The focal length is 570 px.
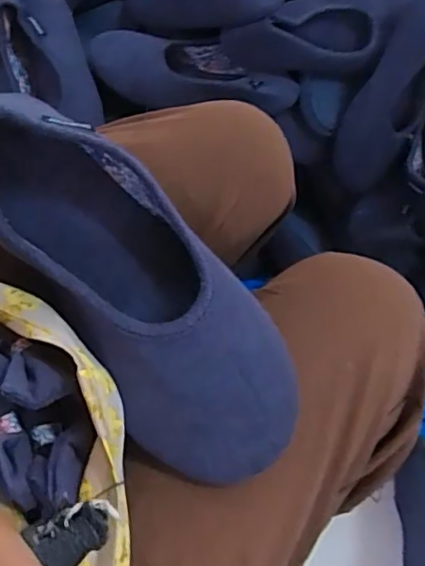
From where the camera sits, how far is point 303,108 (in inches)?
27.17

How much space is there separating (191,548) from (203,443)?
4.9 centimetres

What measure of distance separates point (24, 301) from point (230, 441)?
5.03 inches

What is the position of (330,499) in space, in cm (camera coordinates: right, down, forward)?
(6.2, 11.7, 35.2)

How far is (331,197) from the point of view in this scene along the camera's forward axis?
0.734m

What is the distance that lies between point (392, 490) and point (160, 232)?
1.936 ft

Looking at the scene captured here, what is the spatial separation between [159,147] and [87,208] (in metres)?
0.067

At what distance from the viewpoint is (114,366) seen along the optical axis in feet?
0.990

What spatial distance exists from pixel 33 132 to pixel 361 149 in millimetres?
482

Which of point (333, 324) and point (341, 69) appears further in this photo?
point (341, 69)

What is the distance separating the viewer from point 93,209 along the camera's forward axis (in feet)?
1.105

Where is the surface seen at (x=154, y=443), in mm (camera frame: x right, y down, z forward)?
(-32, 82, 313)

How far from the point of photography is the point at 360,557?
791mm

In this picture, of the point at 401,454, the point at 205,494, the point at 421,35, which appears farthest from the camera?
the point at 421,35

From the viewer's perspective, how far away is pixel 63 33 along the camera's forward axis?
2.074 feet

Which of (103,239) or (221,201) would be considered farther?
(221,201)

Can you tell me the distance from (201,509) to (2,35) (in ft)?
1.798

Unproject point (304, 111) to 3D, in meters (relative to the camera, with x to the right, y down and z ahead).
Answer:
(0.111, -0.210, 0.693)

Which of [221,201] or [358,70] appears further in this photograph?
[358,70]

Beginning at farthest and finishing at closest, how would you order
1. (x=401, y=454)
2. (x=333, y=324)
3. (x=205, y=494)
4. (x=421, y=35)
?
(x=421, y=35) > (x=401, y=454) > (x=333, y=324) > (x=205, y=494)

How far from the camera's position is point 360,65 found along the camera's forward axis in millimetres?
685

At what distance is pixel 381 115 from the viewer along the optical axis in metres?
0.691

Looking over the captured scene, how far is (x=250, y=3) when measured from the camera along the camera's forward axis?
586 millimetres
